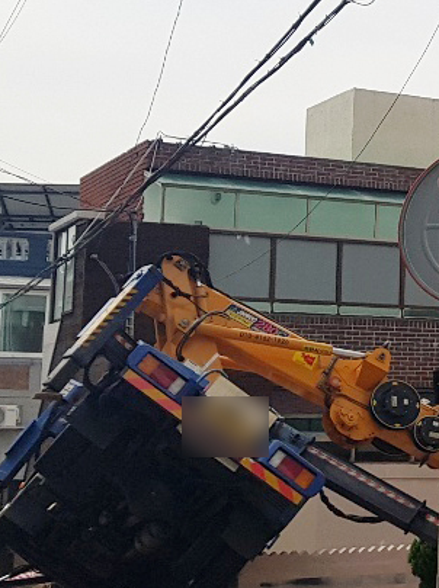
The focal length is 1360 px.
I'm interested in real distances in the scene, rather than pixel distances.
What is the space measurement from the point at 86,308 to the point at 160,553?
28.5 feet

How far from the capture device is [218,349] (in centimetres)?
1427

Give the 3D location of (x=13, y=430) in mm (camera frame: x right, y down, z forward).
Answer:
(-3375, 2242, 22249)

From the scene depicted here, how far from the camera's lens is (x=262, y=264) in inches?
888

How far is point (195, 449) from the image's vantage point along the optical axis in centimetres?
1249

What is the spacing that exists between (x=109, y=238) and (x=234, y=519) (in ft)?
30.3

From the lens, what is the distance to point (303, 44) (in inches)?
440

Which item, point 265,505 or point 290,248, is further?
point 290,248

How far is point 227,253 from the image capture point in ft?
73.4

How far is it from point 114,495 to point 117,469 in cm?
48

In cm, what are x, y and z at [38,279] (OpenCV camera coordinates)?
(-290, -23, 2173)

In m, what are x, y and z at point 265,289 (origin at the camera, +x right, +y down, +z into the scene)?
(0.76, -0.07, 22.48)

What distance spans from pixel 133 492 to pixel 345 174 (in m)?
12.1

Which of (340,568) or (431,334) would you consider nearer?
(340,568)

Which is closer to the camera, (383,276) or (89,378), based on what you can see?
(89,378)

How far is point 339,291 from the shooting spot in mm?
22994

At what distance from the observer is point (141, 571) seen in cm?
1380

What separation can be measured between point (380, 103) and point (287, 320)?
8.16m

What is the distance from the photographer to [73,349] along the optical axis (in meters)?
13.1

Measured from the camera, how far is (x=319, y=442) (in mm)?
21048

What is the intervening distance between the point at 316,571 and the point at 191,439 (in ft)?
8.25
